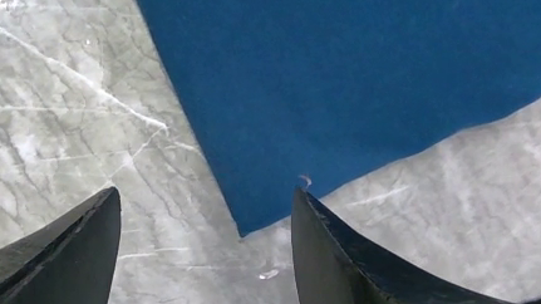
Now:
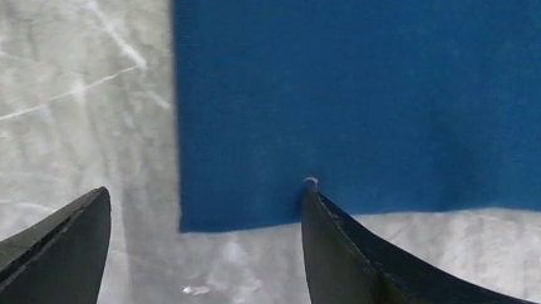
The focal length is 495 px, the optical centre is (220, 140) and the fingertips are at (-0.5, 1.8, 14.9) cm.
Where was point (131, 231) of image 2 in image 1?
[202, 248]
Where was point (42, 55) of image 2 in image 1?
[95, 148]
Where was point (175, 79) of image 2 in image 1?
[189, 127]
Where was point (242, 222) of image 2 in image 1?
[283, 212]
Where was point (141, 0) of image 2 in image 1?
[145, 84]
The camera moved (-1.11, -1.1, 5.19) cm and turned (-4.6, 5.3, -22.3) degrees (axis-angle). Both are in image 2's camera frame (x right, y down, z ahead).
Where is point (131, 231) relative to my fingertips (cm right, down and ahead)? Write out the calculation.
Same point in image 1: (202, 248)
Lens distortion: small
With the camera's turn undone = (202, 248) rotated by (4.6, -5.3, 22.3) degrees = (125, 185)
Disparity in y = 185 − 231 = -46 px
Pixels from centre = 185 − 140 = 45 px
Depth = (focal length × move down − pixels from centre × move ahead) / disparity = (495 × (-1.1) − 45 × 5.19) / (-46) = (-544.5 − 233.55) / (-46) = -778.05 / (-46) = 16.9 cm
Right of the camera = (x − centre x) × depth / focal length = (131 − 220) × 16.9 / 495 = -3.0 cm
Down from the camera = (y − centre y) × depth / focal length = (231 − 140) × 16.9 / 495 = 3.1 cm
Offset = (right, down, depth) − fingertips = (-3.0, 3.1, 16.9) − (-0.5, 1.8, 14.9) = (-2.5, 1.3, 2.0) cm
If I closed now, would that point be between the fingertips? no
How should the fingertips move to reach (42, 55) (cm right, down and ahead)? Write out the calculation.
Same point in image 1: (95, 148)
Lens distortion: small
With the camera's turn undone = (95, 148) rotated by (4.6, -5.3, 22.3) degrees = (60, 50)
Disparity in x = 60 − 42 = 18 px
Pixels from centre = 60 − 220 = -160 px
Depth = (focal length × move right − pixels from centre × move ahead) / disparity = (495 × (-1.11) − (-160) × 5.19) / 18 = (-549.45 − (-830.4)) / 18 = 280.95 / 18 = 15.6 cm
Right of the camera = (x − centre x) × depth / focal length = (42 − 220) × 15.6 / 495 = -5.6 cm
Down from the camera = (y − centre y) × depth / focal length = (55 − 140) × 15.6 / 495 = -2.7 cm
Offset = (right, down, depth) − fingertips = (-5.6, -2.7, 15.6) − (-0.5, 1.8, 14.9) = (-5.1, -4.5, 0.7) cm
If I closed now, would that point be between the fingertips? no
